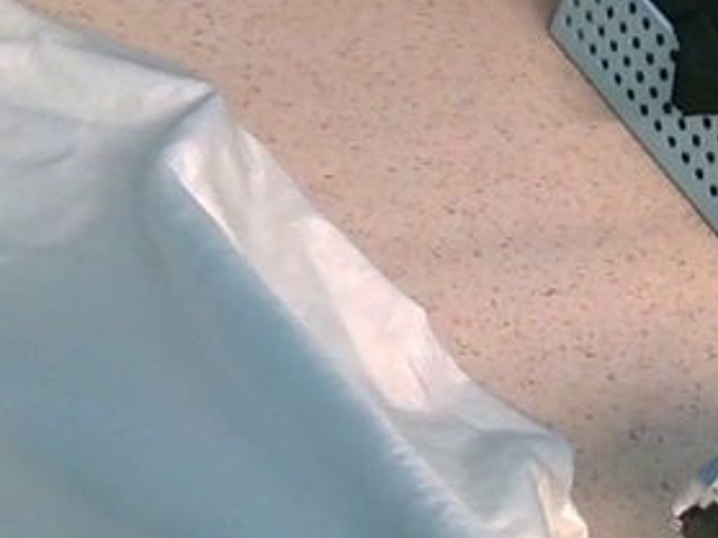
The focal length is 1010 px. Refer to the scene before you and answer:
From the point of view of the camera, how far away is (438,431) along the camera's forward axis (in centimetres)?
45.5

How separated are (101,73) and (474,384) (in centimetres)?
23.0

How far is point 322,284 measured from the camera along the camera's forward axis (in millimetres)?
488

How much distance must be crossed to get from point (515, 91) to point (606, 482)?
0.288 meters

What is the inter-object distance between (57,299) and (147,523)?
119 mm

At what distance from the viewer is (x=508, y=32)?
0.703 meters

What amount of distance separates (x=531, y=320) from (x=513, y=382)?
4.4 cm

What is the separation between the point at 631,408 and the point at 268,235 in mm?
208

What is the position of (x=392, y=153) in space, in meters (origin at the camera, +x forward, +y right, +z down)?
(0.599, 0.021, -0.067)

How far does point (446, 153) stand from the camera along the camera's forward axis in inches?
24.02

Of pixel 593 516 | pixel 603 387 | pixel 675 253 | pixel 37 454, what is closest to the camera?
pixel 37 454

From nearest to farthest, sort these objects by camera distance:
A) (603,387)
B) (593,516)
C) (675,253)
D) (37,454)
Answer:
(37,454) < (593,516) < (603,387) < (675,253)

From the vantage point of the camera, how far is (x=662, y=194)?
2.084 feet

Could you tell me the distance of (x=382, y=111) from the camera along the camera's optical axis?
0.619 m

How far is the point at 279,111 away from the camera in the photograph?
59.6cm

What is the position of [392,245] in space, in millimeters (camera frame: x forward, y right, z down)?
(553, 19, -12)

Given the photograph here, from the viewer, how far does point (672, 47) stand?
607 millimetres

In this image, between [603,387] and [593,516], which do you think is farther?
[603,387]

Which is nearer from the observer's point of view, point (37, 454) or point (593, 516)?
point (37, 454)

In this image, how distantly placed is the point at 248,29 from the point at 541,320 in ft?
0.833

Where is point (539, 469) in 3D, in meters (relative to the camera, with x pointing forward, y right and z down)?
(0.436, 0.080, 0.089)

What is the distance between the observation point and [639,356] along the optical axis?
542 mm
